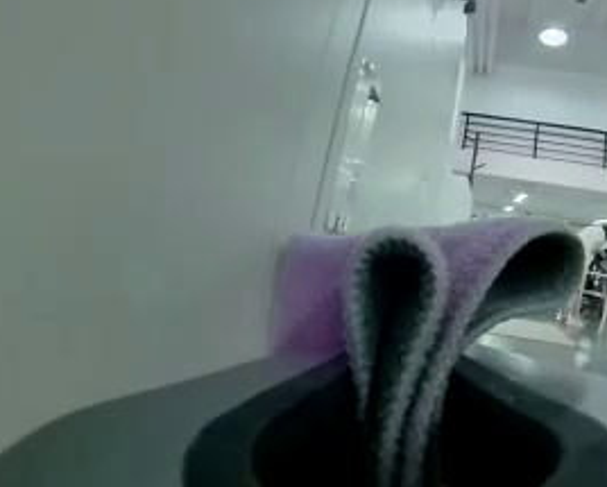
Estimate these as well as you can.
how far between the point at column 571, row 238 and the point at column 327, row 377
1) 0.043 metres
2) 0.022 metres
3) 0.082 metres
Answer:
3)
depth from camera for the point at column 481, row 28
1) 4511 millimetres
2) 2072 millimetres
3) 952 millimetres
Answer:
1)
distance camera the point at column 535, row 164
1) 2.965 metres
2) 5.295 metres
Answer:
2)
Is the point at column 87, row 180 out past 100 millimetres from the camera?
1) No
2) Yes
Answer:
1)
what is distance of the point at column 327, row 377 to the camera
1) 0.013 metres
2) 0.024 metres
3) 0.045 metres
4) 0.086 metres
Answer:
4)
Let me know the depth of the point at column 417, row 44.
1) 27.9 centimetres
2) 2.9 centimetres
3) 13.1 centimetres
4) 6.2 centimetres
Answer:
1)
